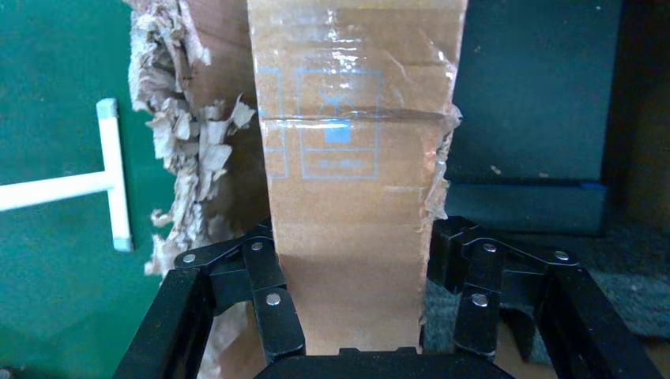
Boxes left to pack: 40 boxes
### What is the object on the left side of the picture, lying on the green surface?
It is a white T-shaped object.

### How far off is the box @ (348, 197) from whoever took this picture? Use centimeters. Answer in JSON.
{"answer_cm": 11.0}

### Where along the depth axis is pixel (584, 26), counting from the camera? Use centimeters. Answer in JSON.
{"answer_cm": 24.8}

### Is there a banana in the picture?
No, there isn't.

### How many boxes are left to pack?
40 boxes.

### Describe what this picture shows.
A black two-fingered gripper is around a piece of brown cardboard with clear tape and faint blue printing, next to a torn cardboard edge, with a green surface and a white T-shaped object to the left and dark items to the right.

### Find the depth of pixel (611, 49). Use centimeters. Answer in JSON.
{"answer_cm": 24.8}

### Give the depth of pixel (412, 250) relative to the camera. Use centimeters. Answer in JSON.
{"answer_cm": 11.5}

